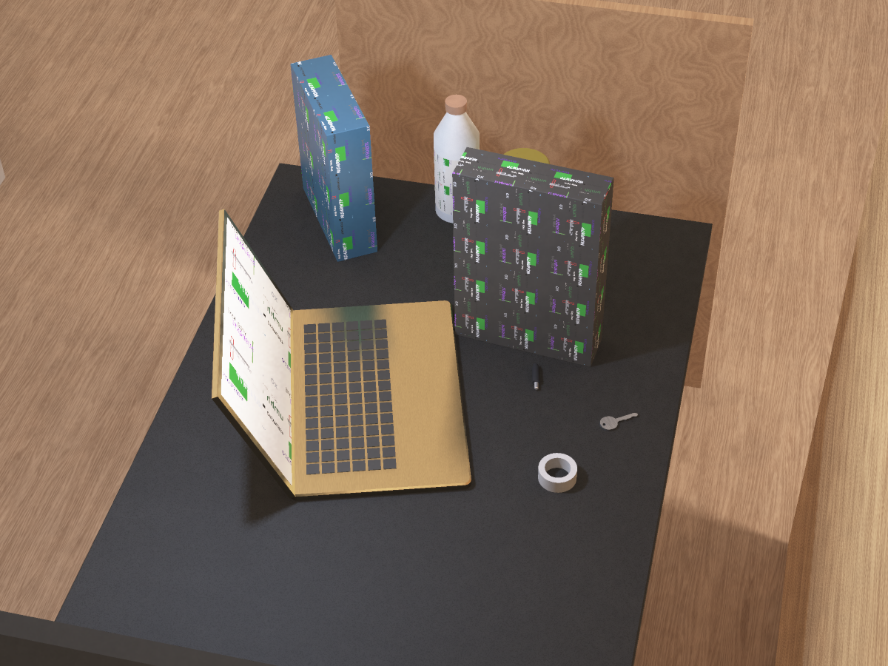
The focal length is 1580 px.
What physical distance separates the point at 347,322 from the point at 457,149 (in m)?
0.290

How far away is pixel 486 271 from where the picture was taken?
2028 mm

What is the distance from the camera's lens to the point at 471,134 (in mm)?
2198

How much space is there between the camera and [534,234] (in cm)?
195.5

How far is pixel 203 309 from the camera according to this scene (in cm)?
320.5

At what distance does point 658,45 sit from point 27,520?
1383 millimetres

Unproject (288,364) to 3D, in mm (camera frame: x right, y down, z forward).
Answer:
(-203, 41, 2058)

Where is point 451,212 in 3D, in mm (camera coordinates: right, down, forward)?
(10, -174, 2278)

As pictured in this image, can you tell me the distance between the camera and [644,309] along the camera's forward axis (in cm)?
215.9

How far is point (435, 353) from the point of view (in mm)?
2090

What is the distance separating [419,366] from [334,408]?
130 millimetres

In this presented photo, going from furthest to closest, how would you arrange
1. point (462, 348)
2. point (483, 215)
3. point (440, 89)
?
point (440, 89), point (462, 348), point (483, 215)

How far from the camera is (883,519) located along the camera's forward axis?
1.379m

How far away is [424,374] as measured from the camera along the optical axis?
2.064m

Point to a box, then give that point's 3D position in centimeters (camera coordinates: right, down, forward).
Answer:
(335, 157), at (-14.5, -23.4, 210.7)

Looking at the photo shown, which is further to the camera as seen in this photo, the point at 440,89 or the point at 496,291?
the point at 440,89

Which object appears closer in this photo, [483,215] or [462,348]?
[483,215]

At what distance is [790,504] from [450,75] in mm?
974
